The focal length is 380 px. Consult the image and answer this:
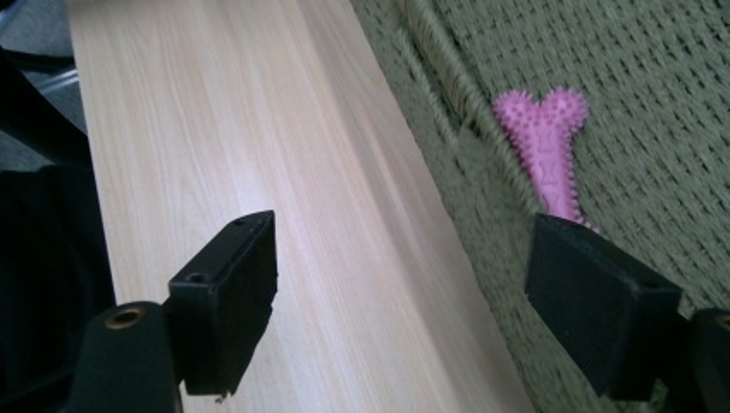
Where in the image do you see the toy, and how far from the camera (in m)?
[548, 150], 0.220 m

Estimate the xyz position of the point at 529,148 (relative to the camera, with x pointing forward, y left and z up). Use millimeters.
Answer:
(223, -99, 34)

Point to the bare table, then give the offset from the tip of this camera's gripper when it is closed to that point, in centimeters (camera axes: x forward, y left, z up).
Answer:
(233, 129), offset (17.9, 11.1, 6.6)

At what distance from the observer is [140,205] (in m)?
0.284

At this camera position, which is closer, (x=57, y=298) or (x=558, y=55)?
(x=558, y=55)

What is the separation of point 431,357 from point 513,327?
0.058 meters

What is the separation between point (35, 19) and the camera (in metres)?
1.451

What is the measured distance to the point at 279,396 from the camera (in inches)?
9.28

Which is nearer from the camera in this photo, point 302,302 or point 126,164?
point 302,302

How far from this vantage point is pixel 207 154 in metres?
0.289

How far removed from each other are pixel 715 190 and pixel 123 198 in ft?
1.338

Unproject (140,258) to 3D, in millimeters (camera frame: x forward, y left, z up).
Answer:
(273, 164, -39)

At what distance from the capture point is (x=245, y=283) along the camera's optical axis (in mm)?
79

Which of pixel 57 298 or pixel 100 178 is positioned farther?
pixel 57 298

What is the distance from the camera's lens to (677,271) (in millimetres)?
221

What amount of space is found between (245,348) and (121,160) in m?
0.283

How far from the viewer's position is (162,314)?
66 mm

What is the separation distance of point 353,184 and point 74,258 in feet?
0.935

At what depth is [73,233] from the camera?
1.188ft
